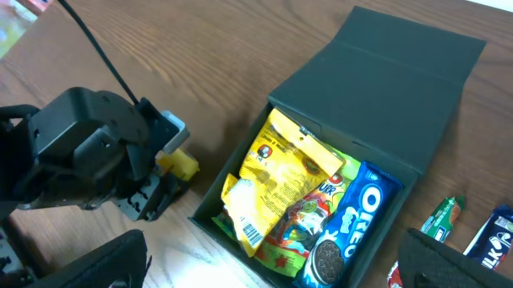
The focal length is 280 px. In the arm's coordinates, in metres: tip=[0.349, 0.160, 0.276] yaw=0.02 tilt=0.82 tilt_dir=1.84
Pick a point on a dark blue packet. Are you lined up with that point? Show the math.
Dark blue packet: at (508, 225)
Going straight down, the gripper lands at: (323, 252)
Error right in the picture ≈ 0.197 m
Error up in the picture ≈ 0.028 m
Picture right, in the arm's axes = (cos(yaw), sin(yaw)) = (cos(0.02), sin(0.02)) = (1.000, 0.020)
Picture up, in the arm's axes = (-sin(yaw), cos(yaw)) = (-0.020, 1.000)
Move = error right × picture right + error up × picture up = 0.197 × (1.000, 0.020) + 0.028 × (-0.020, 1.000) = (0.196, 0.032) m
Goal = tip + move = (0.349, 0.160) + (0.196, 0.032) = (0.545, 0.192) m
Length of the move = √(0.196² + 0.032²) = 0.199 m
Lined up (within 0.02 m)? 0.199 ≥ 0.02, so no
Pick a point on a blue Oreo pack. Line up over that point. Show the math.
Blue Oreo pack: at (374, 186)
Going straight down, the gripper lands at: (323, 252)
Error right in the picture ≈ 0.064 m
Error up in the picture ≈ 0.074 m
Picture right, in the arm's axes = (cos(yaw), sin(yaw)) = (cos(0.02), sin(0.02)) = (1.000, 0.020)
Picture up, in the arm's axes = (-sin(yaw), cos(yaw)) = (-0.020, 1.000)
Move = error right × picture right + error up × picture up = 0.064 × (1.000, 0.020) + 0.074 × (-0.020, 1.000) = (0.063, 0.075) m
Goal = tip + move = (0.349, 0.160) + (0.063, 0.075) = (0.412, 0.235) m
Length of the move = √(0.063² + 0.075²) = 0.098 m
Lined up to begin with (within 0.02 m)? 0.098 ≥ 0.02, so no
